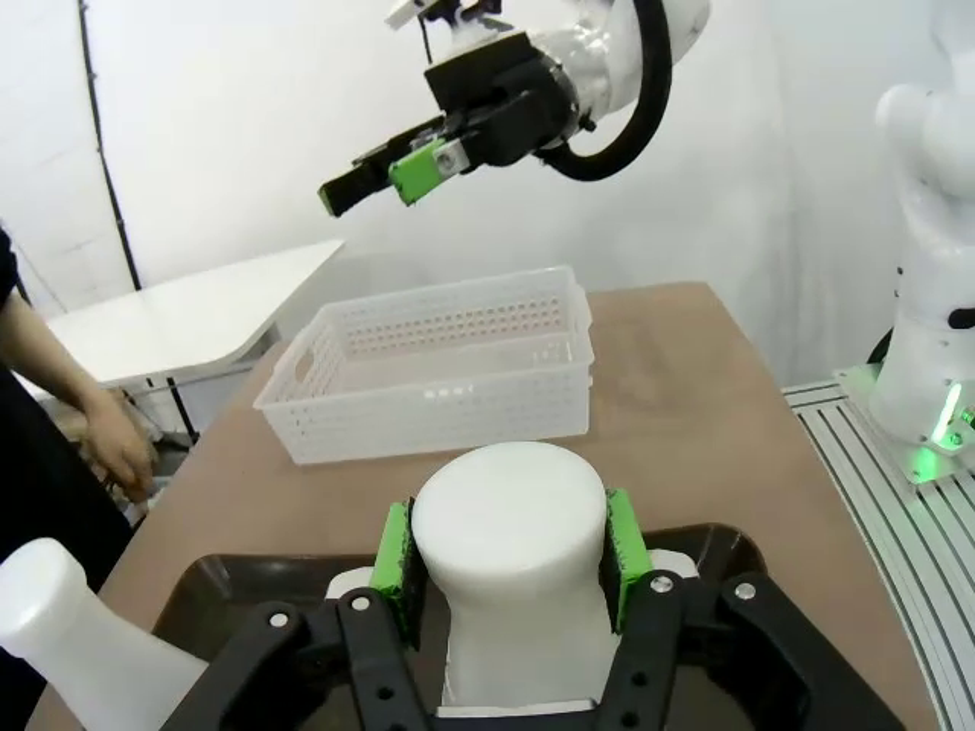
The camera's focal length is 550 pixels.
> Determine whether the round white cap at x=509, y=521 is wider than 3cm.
Yes
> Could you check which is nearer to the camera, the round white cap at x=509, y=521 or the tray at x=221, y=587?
The round white cap
